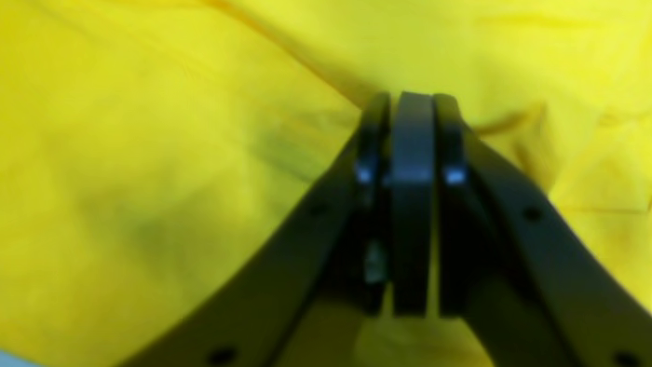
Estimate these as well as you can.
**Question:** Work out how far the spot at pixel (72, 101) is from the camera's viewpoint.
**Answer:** Around 162 mm

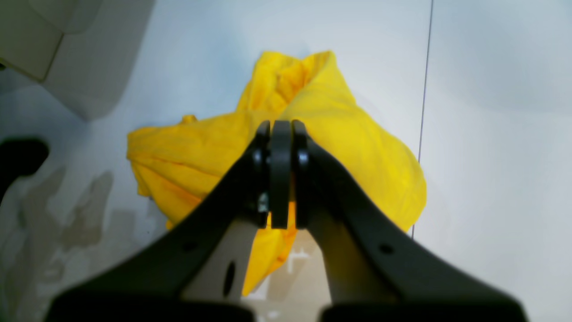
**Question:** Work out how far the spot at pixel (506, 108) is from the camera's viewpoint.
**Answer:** Around 274 mm

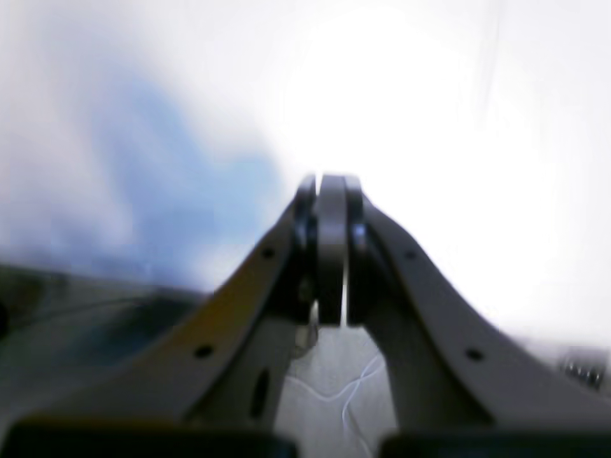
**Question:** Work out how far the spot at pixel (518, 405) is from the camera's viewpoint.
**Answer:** Around 46 mm

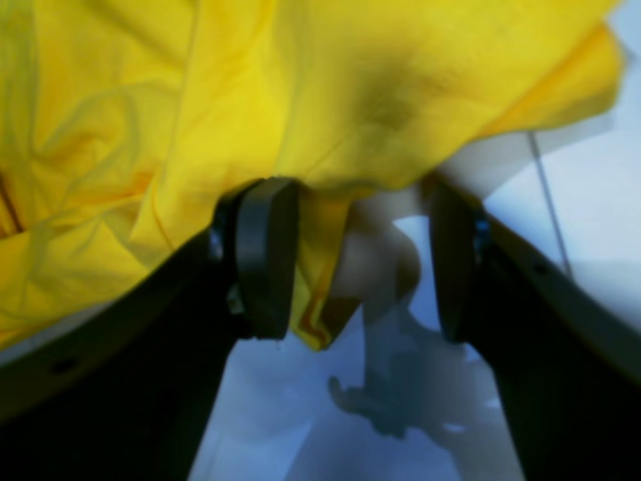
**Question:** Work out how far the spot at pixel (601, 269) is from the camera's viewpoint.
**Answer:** Around 108 mm

